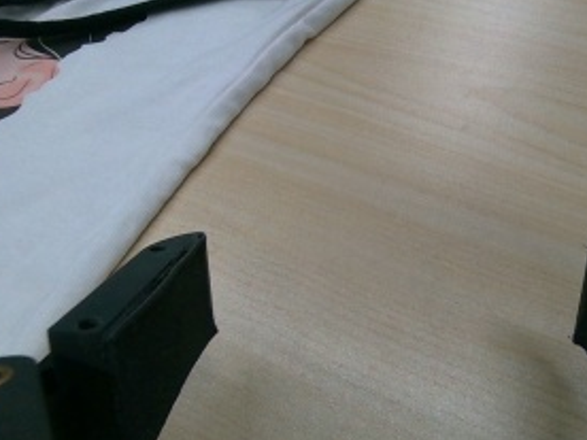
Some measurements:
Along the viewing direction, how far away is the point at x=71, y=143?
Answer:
162 millimetres
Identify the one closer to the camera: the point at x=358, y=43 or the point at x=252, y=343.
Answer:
the point at x=252, y=343
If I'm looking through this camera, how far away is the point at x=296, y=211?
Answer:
140 millimetres
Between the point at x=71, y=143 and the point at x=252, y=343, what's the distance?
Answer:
95 millimetres
